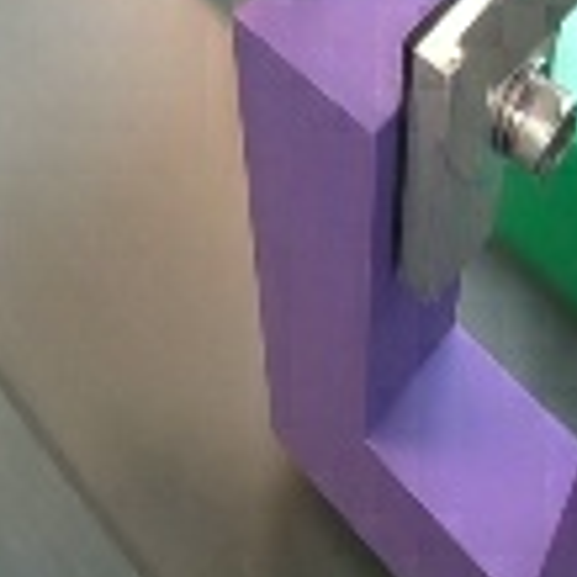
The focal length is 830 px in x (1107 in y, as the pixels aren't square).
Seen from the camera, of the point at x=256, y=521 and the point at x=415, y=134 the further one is the point at x=256, y=521.
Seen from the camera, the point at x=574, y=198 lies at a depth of 22 cm.
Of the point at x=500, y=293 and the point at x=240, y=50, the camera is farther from the point at x=500, y=293.
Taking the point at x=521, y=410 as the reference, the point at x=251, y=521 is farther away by 4 cm.
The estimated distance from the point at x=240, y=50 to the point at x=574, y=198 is 12 cm.
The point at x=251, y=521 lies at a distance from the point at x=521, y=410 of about 7 cm.
